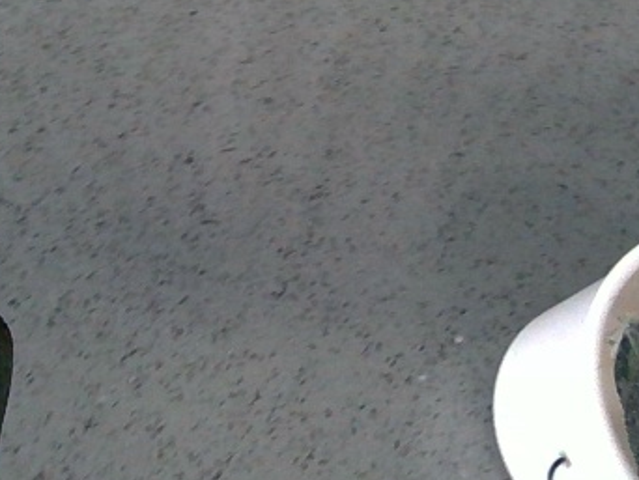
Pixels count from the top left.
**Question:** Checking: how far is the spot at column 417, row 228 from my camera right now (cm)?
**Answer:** Maybe 29.0 centimetres.

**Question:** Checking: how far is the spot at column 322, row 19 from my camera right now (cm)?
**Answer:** Maybe 31.6 centimetres.

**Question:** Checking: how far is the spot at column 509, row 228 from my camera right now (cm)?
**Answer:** Maybe 29.6 centimetres.

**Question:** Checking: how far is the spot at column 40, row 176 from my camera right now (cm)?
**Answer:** Maybe 27.6 centimetres.

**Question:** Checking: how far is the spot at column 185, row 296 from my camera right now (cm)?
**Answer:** Maybe 27.0 centimetres.

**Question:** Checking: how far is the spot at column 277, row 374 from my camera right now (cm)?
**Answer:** Maybe 26.6 centimetres.

